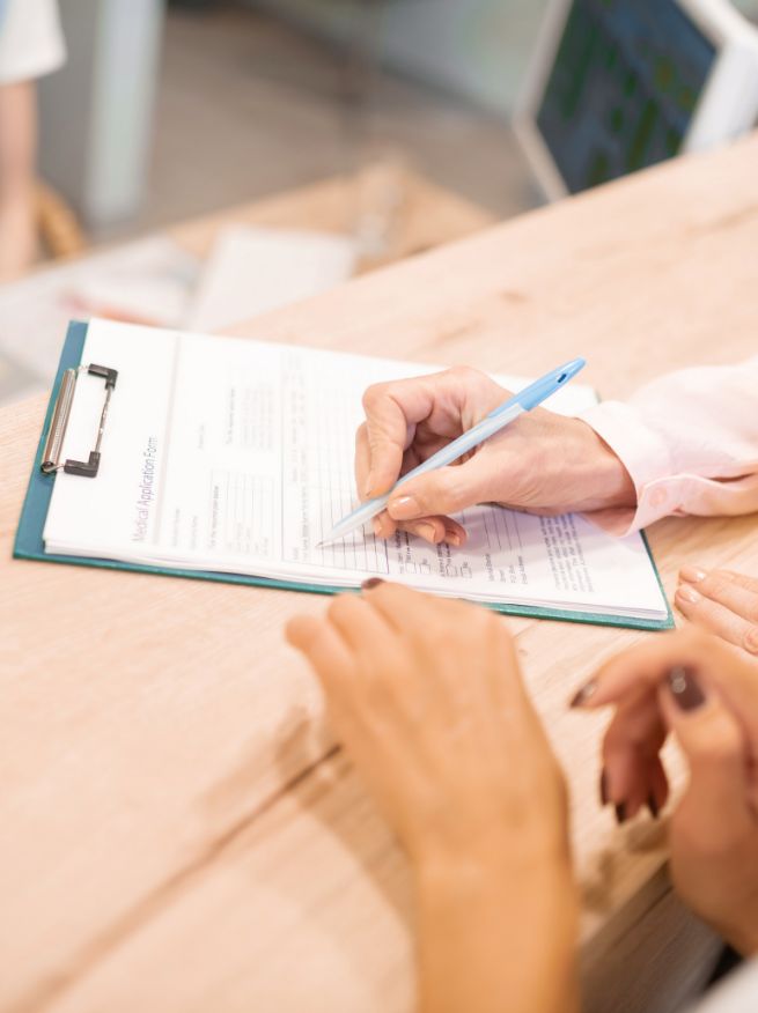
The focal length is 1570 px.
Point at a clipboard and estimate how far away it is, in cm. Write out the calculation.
Pixel: (87, 473)
Endpoints: (36, 455), (670, 626)
Size in pixels = sqrt((670 - 36)^2 + (626 - 455)^2) = 657 px
True size ≈ 27.0 cm
Depth = focal length * true size / size in pixels = 1570 * 27.0 / 657 = 64.5 cm
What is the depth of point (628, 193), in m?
0.975
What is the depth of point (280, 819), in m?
0.555
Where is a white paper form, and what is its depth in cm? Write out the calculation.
Pixel: (294, 478)
Endpoints: (72, 418), (655, 584)
Size in pixels = sqrt((655 - 72)^2 + (584 - 418)^2) = 606 px
True size ≈ 25.9 cm
Depth = focal length * true size / size in pixels = 1570 * 25.9 / 606 = 67.1 cm
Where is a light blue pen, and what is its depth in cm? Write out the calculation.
Pixel: (464, 442)
Endpoints: (316, 546), (582, 359)
Size in pixels = sqrt((582 - 316)^2 + (546 - 359)^2) = 325 px
True size ≈ 13.6 cm
Depth = focal length * true size / size in pixels = 1570 * 13.6 / 325 = 65.7 cm
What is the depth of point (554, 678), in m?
0.621
